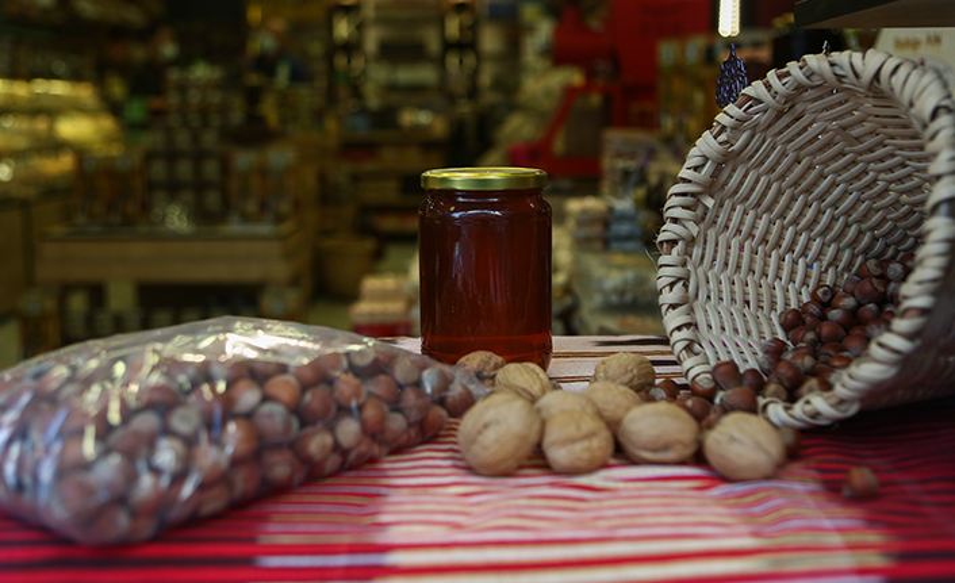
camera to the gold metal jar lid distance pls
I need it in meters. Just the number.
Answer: 0.683
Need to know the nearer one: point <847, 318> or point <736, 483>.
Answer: point <736, 483>
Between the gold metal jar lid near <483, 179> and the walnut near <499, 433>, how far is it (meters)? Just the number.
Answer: 0.159
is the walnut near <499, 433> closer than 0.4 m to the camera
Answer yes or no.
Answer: No.
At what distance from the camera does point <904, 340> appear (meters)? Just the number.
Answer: 0.553
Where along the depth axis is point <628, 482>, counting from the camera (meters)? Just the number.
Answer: 0.593
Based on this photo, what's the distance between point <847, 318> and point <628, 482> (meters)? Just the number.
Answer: 0.174
